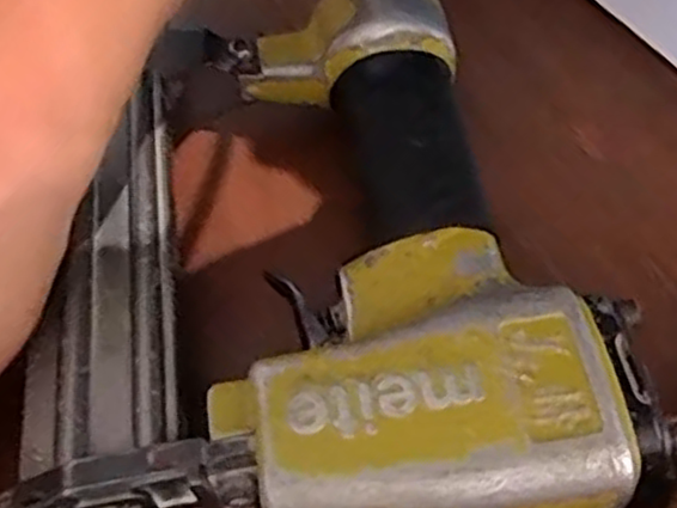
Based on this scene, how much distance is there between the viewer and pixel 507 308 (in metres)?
0.211

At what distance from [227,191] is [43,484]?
0.423 feet

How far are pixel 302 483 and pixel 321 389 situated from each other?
0.023 m

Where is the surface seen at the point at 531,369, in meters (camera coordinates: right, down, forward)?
(0.047, 0.028, 0.200)

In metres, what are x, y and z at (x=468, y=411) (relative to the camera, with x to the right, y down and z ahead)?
(0.031, 0.037, 0.194)

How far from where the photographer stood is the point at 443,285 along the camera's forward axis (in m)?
0.232

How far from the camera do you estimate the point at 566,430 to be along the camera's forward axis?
0.190 metres

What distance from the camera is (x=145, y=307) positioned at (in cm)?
24.0

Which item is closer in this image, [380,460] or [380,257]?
[380,460]

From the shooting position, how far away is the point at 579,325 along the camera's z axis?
20.5 cm

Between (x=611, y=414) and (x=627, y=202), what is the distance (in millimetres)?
124

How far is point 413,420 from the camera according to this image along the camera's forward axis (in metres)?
0.194

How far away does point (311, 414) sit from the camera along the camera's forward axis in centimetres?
19.8

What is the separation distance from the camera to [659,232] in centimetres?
29.0

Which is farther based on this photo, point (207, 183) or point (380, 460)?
point (207, 183)

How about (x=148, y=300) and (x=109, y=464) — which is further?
(x=148, y=300)

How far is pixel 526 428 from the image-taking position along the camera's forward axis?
191 millimetres

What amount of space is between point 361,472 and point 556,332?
60mm

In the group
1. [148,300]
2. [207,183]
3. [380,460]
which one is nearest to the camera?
[380,460]

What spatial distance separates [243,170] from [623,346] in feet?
0.523

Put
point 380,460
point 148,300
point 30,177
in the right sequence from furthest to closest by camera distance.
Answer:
point 148,300 → point 30,177 → point 380,460

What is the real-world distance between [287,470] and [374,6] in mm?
164

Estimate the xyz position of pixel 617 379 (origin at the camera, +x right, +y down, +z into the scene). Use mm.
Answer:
(69, 31, 199)
